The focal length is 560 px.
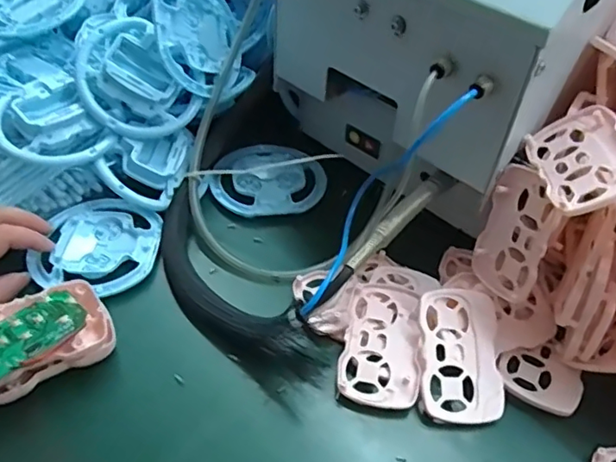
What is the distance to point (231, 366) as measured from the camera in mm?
387

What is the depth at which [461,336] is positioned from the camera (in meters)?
0.382

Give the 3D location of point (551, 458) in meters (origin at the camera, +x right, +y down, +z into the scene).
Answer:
(0.153, 0.143, 0.350)

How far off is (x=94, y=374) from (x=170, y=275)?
9.3 centimetres

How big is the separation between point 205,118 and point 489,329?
0.293 meters

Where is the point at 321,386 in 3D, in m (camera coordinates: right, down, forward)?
(0.009, 0.108, 0.386)

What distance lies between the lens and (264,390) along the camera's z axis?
1.229 feet

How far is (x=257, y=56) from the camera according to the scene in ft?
1.801

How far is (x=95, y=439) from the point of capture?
35.4cm

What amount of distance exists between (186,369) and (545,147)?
28.5 centimetres

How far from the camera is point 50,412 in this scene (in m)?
0.364

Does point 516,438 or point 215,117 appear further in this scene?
point 215,117

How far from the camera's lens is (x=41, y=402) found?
36.6 cm

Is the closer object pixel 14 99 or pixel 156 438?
pixel 156 438

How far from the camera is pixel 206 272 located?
446 millimetres

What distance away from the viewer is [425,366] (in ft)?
1.222

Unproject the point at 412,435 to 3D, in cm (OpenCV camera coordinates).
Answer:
(6.8, 13.3, 36.2)

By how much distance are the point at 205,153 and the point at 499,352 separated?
291 millimetres

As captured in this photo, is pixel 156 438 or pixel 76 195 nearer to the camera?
pixel 156 438

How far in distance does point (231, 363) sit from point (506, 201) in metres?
0.221

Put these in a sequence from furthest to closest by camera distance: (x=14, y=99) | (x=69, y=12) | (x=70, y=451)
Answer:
(x=69, y=12) > (x=14, y=99) > (x=70, y=451)

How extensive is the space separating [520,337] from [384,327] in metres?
0.097

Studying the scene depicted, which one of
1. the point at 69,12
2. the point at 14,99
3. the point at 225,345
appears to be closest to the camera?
the point at 225,345
